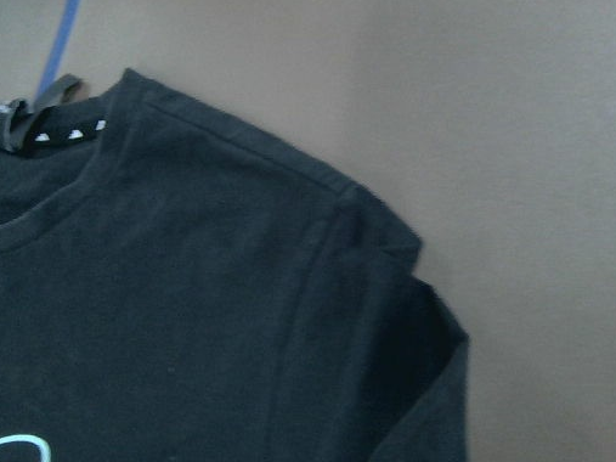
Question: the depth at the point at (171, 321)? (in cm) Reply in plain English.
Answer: The point at (171, 321) sits 28.0 centimeters from the camera.

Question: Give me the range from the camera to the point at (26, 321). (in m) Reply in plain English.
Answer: The camera is separated from the point at (26, 321) by 0.306 meters.

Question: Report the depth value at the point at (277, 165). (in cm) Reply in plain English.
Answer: The point at (277, 165) is at a depth of 28.3 centimeters.

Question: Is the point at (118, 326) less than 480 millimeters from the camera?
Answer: Yep.

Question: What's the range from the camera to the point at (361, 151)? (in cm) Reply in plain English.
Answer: In camera coordinates, the point at (361, 151) has a depth of 27.8 centimeters.

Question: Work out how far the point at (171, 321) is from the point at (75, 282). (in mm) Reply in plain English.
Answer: Straight-line distance, the point at (171, 321) to the point at (75, 282): 63 millimeters.

